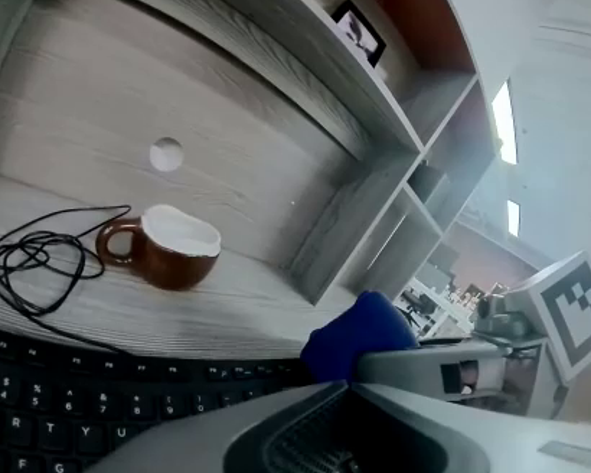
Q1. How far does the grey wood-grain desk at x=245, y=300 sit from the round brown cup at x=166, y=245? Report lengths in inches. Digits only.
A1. 5.3

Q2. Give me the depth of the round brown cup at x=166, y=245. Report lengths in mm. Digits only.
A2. 208

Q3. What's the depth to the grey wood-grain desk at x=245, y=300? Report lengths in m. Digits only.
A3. 0.300

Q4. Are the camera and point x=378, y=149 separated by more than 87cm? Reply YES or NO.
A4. NO

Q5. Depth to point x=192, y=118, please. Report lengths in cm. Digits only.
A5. 31.2

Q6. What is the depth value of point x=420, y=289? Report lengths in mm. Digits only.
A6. 2314

